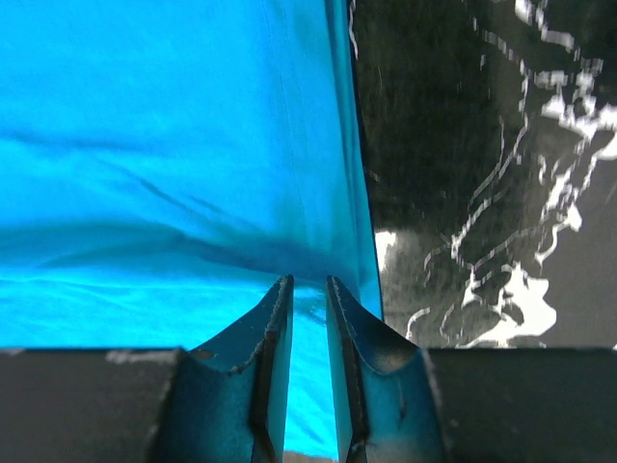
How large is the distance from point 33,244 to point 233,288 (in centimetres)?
11.3

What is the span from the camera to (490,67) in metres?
0.122

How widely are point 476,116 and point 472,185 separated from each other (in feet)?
0.085

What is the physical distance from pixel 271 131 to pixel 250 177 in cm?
2.2

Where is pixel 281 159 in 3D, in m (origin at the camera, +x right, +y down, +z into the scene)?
(-0.012, -0.030, 0.150)

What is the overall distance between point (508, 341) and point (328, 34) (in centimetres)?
15.2

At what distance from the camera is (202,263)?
18.1 centimetres

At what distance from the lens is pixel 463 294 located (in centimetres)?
16.7

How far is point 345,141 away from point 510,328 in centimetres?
11.3

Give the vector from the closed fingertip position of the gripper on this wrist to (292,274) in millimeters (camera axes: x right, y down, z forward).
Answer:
(-7, -2, 25)

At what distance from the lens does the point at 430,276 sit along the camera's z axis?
0.166 meters

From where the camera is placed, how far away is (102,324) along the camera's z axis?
225 mm

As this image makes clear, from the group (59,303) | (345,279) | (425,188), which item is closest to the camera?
(425,188)

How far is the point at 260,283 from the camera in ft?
0.588

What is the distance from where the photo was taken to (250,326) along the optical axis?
94 mm

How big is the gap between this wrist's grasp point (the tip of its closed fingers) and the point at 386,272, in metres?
0.040

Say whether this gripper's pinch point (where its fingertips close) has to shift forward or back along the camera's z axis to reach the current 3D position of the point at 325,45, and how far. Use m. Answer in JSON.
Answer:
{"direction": "back", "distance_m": 0.023}

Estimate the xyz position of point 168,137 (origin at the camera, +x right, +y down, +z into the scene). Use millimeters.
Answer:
(-60, -41, 155)

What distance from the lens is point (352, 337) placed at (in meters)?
0.087

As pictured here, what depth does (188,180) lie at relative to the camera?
16.4 centimetres

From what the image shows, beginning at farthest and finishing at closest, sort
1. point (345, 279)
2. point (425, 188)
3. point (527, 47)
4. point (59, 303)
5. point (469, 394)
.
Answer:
point (59, 303)
point (345, 279)
point (425, 188)
point (527, 47)
point (469, 394)

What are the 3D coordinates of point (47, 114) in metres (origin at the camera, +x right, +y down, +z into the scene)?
(-0.114, -0.052, 0.160)

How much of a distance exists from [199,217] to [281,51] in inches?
3.17

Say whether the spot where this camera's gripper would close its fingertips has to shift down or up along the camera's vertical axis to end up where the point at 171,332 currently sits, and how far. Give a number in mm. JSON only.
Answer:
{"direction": "down", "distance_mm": 36}

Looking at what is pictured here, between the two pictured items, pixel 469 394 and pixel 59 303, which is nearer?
pixel 469 394

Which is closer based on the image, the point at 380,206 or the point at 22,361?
the point at 22,361

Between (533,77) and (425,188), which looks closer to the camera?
(533,77)
